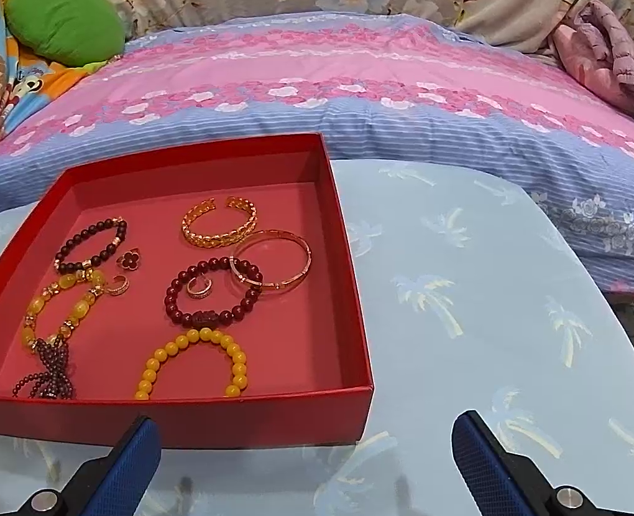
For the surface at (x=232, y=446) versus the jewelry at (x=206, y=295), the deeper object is the jewelry at (x=206, y=295).
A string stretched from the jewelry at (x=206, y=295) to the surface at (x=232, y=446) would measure 0.106 meters.
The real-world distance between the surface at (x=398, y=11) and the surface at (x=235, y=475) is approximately 1.198 meters.
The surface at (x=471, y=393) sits 0.184 meters from the camera.
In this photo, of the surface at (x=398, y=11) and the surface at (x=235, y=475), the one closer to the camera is the surface at (x=235, y=475).
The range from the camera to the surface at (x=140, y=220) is 0.307 meters.
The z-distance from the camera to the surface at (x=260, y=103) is 0.423 meters.
